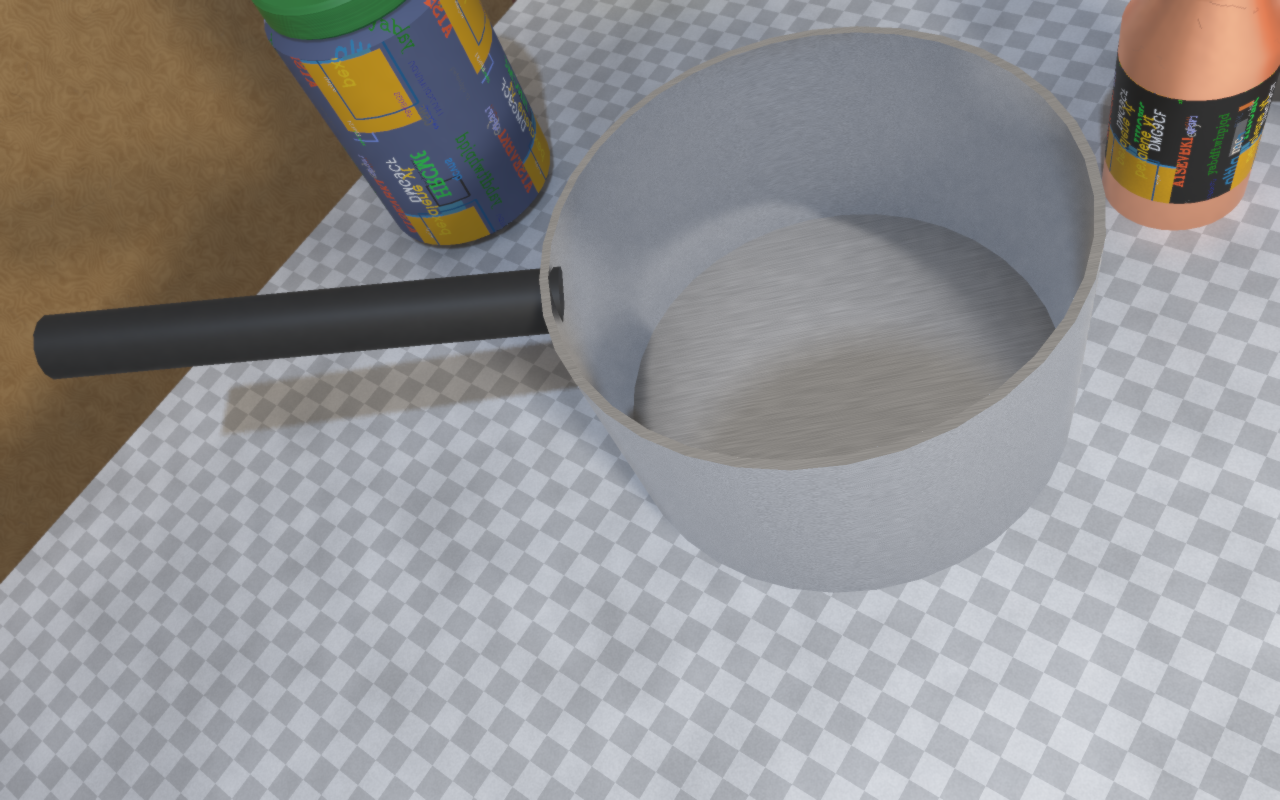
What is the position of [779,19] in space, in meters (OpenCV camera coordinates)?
(0.067, -0.183, 0.519)

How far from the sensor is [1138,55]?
1.147ft

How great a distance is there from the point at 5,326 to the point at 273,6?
0.419m

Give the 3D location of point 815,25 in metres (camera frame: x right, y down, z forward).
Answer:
(0.083, -0.177, 0.510)

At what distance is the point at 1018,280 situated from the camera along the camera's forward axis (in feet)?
1.322

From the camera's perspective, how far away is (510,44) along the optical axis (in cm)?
56.5

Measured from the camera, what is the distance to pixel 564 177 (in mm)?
503

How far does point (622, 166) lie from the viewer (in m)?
0.381

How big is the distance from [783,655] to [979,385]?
0.392 feet

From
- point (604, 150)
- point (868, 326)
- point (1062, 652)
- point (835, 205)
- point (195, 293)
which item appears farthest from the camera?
point (195, 293)

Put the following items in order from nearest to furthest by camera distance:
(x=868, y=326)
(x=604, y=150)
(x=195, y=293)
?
(x=604, y=150)
(x=868, y=326)
(x=195, y=293)

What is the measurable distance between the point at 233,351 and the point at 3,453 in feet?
1.580

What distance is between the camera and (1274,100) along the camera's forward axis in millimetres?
418

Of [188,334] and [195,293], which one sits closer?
[188,334]

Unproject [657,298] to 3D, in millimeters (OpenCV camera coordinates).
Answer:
(7, -41, 431)

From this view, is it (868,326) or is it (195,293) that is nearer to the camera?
(868,326)

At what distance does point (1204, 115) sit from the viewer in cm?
35.2

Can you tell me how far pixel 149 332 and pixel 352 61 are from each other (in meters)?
0.128

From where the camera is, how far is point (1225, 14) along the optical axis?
32.9 centimetres

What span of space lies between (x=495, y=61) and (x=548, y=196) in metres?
0.072

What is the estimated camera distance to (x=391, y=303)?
0.345m

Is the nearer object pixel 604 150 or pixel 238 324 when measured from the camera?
pixel 238 324

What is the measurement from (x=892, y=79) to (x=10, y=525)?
0.676m
